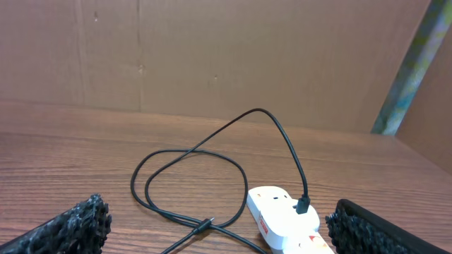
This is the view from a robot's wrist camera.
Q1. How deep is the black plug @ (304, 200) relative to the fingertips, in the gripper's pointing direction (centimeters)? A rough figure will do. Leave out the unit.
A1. 13

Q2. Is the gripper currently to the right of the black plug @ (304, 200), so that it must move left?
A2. no

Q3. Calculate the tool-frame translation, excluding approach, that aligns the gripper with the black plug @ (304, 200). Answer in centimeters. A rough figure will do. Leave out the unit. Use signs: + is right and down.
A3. [9, 12]

